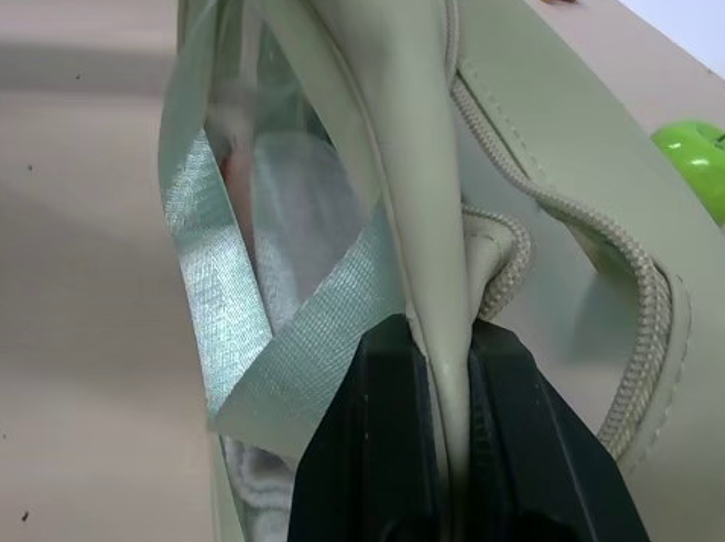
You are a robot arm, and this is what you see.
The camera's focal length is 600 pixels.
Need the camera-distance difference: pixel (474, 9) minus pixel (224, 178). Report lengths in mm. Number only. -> -80
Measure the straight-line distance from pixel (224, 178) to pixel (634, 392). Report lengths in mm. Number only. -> 160
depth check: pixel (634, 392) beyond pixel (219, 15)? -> no
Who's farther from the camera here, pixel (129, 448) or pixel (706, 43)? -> pixel (706, 43)
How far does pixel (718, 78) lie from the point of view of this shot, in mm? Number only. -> 657
